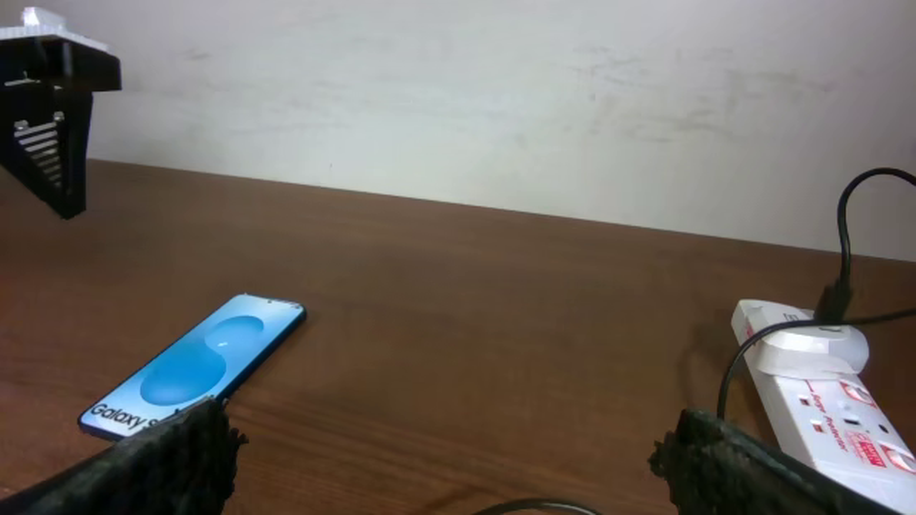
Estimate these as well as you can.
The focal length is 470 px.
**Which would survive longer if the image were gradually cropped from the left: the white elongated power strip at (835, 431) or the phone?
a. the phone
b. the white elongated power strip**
b

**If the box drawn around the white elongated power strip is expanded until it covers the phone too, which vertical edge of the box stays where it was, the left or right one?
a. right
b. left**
a

